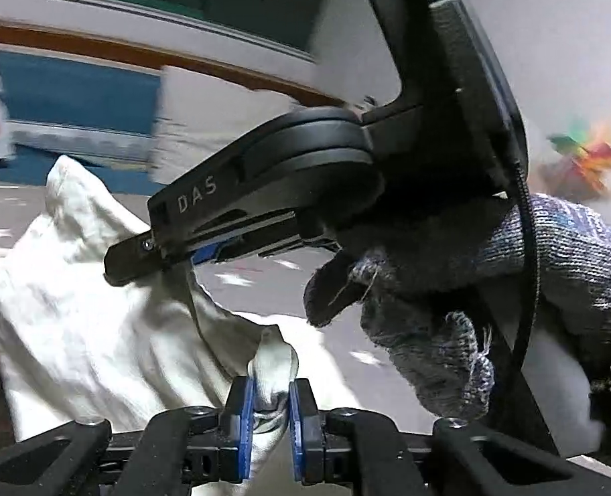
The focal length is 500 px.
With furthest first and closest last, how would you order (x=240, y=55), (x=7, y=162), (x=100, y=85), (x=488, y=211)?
(x=240, y=55) > (x=100, y=85) > (x=7, y=162) > (x=488, y=211)

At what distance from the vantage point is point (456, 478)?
80mm

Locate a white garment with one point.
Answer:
(107, 308)

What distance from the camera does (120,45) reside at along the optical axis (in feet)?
6.398

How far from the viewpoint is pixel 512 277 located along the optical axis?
162 mm

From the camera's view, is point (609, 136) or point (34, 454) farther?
point (609, 136)

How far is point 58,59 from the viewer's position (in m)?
1.587

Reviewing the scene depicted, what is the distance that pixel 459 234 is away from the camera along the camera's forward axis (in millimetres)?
163

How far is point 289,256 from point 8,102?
1483mm

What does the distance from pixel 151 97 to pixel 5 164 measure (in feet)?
2.110

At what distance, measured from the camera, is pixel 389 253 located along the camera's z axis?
17.4cm

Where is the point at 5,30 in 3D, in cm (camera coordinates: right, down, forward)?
(-122.0, -92.4, 165.8)

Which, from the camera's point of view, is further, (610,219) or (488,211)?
(610,219)

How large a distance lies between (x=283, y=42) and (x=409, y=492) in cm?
307.6

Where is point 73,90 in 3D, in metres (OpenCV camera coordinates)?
(-0.847, -0.595, 1.643)

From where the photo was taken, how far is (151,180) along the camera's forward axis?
1761 mm

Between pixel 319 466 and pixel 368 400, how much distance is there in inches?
11.85

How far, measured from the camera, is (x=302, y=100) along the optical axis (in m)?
2.501
